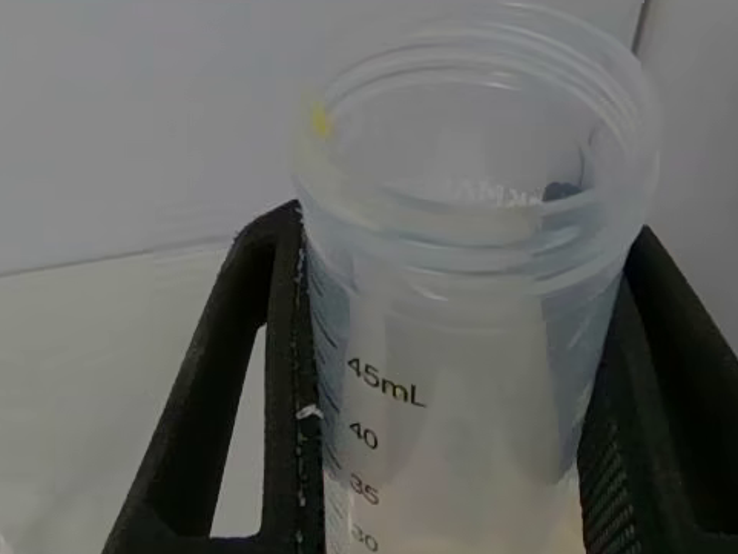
Does the emptied test tube at pixel (464, 353) sit beyond the 5 cm mark from the camera? yes
Is it the case that the surface at (141, 283) is closer to the camera than the surface at (422, 467)? no
Estimate how far the emptied test tube at pixel (464, 353) lies from the surface at (152, 3) in the physical scene. [centimeters] Number only. 18.4
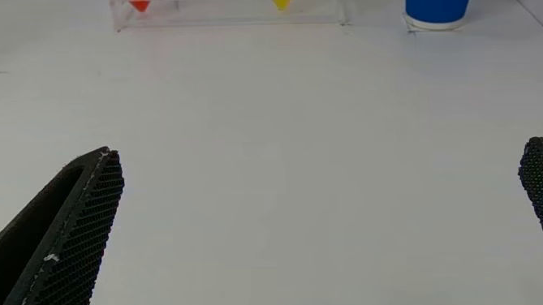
Does the surface at (462, 67) sit beyond the 20 cm mark from the camera? yes
Is it the case that the surface at (77, 126) is closer to the camera than the surface at (206, 228)? no
Estimate how far the surface at (229, 179) lies from the surface at (77, 126) in the physical scene. [centimeters] Number only. 14.1
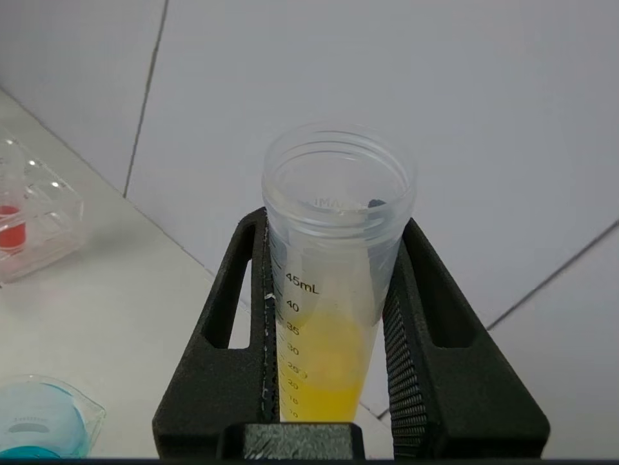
Does the surface at (561, 33) sit beyond the 10 cm mark from the camera? yes
Estimate how far the surface at (414, 137) lies from the surface at (175, 272) in the physical scene. [centimeters] Number only. 30.2
